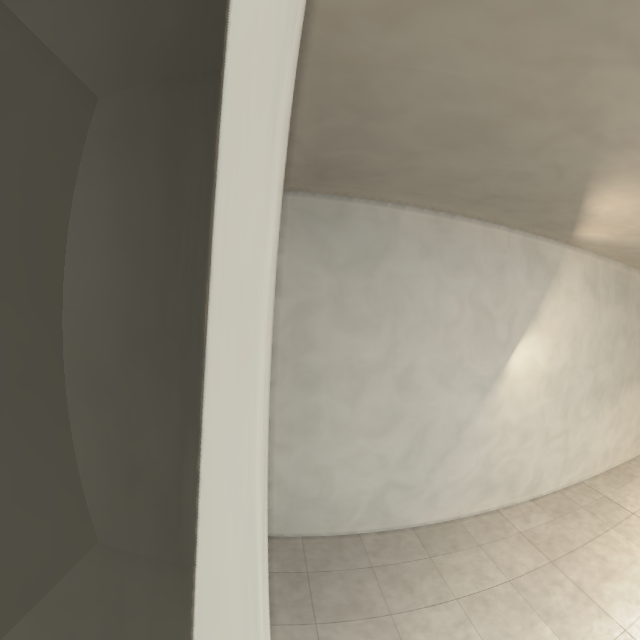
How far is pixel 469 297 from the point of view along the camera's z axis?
2853mm

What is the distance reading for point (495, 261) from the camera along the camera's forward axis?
286.5 centimetres

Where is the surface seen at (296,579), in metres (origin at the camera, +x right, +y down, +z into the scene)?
(-0.205, 2.258, 2.227)

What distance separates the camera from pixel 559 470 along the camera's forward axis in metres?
3.302

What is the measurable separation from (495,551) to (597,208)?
3310 millimetres

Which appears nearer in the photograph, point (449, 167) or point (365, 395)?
point (449, 167)

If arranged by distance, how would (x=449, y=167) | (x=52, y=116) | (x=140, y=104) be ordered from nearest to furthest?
1. (x=52, y=116)
2. (x=140, y=104)
3. (x=449, y=167)

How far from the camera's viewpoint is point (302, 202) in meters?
2.577

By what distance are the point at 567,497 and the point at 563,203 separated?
3873mm

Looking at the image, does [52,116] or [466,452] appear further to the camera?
[466,452]

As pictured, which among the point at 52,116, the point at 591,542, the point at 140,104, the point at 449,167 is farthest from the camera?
the point at 591,542

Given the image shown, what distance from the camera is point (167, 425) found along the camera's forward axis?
0.490 metres

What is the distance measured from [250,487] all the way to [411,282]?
9.307ft

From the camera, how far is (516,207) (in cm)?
223.0

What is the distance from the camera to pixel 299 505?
9.207 feet

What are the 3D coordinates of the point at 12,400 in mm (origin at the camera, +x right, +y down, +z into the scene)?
(-199, 52, 141)

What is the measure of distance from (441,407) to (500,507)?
1.873m

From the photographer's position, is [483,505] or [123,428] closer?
[123,428]

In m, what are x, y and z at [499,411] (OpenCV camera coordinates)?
(1.900, 0.968, 3.023)

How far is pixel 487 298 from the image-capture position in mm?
2883

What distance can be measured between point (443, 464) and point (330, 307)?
2.000 metres

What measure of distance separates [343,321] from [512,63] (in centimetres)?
221.1

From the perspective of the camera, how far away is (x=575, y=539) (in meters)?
2.287
